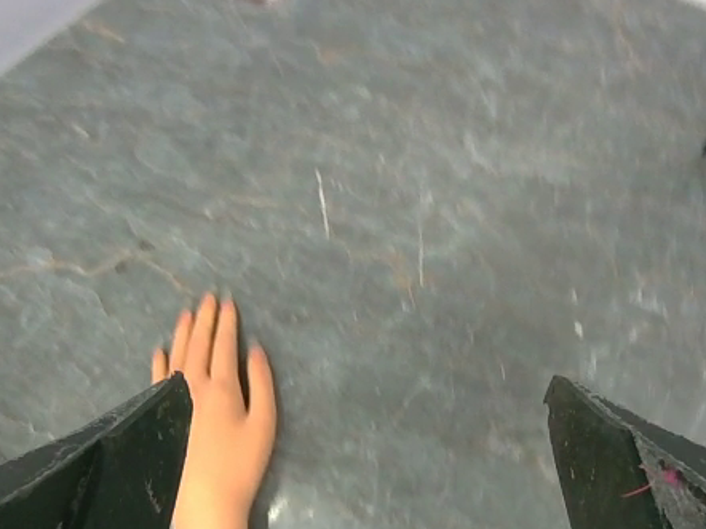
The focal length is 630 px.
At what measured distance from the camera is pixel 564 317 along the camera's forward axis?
461mm

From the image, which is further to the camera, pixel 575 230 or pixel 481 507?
pixel 575 230

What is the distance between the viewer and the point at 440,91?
58.0cm

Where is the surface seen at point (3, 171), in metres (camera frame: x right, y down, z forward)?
(-0.325, -0.086, 0.597)

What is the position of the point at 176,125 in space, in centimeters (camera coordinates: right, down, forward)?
(-16.4, -12.9, 59.8)

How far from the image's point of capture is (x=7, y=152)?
1.995 feet

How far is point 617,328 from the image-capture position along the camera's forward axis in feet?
1.483

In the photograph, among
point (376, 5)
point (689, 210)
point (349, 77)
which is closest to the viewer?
point (689, 210)

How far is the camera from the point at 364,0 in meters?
0.649

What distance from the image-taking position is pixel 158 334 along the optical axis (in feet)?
1.623

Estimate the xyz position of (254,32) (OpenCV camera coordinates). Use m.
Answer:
(-0.098, -0.232, 0.646)

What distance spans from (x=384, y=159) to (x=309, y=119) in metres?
0.085

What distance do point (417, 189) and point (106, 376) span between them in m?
0.291

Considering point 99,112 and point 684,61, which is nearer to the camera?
point 684,61

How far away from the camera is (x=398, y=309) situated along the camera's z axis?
1.577ft

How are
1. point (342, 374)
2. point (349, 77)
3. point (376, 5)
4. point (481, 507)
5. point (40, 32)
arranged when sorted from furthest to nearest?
1. point (40, 32)
2. point (376, 5)
3. point (349, 77)
4. point (342, 374)
5. point (481, 507)

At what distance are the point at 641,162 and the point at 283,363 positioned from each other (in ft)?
1.109

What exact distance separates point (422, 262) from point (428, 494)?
178 millimetres

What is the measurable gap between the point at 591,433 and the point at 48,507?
0.093 m

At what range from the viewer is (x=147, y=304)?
510 millimetres

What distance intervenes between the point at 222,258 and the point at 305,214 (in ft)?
0.255

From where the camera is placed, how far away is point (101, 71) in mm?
646

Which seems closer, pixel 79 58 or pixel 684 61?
pixel 684 61
